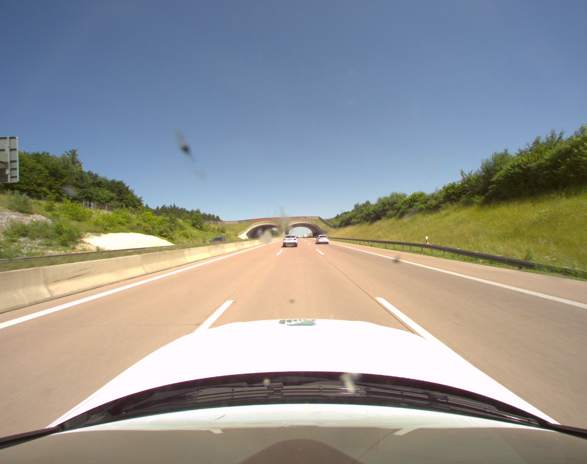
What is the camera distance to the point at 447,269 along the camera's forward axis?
9.22m

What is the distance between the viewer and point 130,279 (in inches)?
328

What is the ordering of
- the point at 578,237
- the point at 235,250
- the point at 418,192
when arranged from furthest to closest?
the point at 418,192 > the point at 235,250 > the point at 578,237

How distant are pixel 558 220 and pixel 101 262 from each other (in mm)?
22603

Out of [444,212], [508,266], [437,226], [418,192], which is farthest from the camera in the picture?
[418,192]

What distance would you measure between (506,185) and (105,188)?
10081 centimetres

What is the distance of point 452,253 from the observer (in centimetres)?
1320

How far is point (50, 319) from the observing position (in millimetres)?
4324

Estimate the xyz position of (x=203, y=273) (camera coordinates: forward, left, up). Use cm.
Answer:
(928, 367, -165)

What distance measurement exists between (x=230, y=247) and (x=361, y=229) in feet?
134

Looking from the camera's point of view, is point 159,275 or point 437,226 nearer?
point 159,275

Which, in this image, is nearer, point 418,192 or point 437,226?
point 437,226

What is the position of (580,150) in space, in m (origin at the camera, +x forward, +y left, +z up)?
(16.45, -20.74, 5.82)

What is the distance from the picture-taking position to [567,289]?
19.0ft

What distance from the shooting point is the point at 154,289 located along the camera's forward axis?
656 cm

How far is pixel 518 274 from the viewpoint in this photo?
7.81 m

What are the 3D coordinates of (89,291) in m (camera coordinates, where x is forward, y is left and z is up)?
(6.48, 5.79, -1.67)

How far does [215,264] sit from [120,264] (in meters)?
4.35

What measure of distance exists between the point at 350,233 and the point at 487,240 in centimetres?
4184

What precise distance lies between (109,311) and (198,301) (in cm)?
167

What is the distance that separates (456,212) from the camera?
2658cm

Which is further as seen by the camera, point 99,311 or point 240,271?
point 240,271

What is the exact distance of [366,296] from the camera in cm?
545
